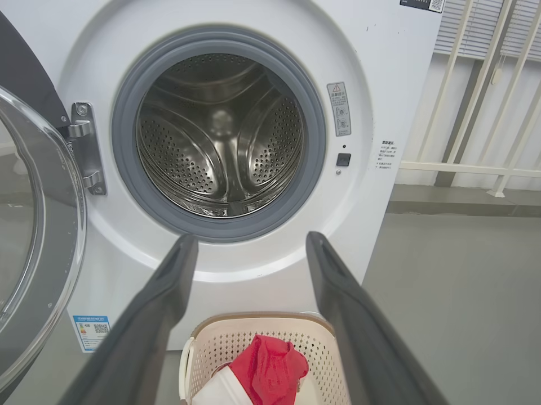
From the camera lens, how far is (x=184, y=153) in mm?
680

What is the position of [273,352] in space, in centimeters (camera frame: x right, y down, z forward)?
(0.4, 23.7, 43.6)

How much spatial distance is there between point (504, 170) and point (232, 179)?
1526 mm

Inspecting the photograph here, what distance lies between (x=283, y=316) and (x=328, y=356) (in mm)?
105

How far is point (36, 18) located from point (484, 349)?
1024 millimetres

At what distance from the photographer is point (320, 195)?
0.475 metres

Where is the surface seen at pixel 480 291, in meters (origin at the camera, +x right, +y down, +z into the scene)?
(0.627, 0.266, 0.846)

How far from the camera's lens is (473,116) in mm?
1393

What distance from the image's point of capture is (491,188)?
5.157 feet

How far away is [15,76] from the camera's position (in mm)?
233

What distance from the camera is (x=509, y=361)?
0.630m

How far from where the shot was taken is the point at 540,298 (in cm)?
83.3

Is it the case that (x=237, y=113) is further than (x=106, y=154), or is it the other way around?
(x=237, y=113)

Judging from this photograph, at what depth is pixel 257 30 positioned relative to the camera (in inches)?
13.47

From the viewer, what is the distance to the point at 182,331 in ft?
1.747

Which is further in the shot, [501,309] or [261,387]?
[501,309]

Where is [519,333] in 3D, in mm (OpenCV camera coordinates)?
(627, 331, 708)

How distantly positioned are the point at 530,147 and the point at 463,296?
1.156 meters

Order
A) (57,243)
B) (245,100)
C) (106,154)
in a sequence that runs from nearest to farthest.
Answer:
(57,243), (106,154), (245,100)

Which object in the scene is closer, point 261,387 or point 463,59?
point 261,387

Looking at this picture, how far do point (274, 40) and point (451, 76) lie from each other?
52.22 inches

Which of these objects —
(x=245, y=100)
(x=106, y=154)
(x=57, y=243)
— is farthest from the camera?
(x=245, y=100)

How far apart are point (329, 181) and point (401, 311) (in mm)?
492
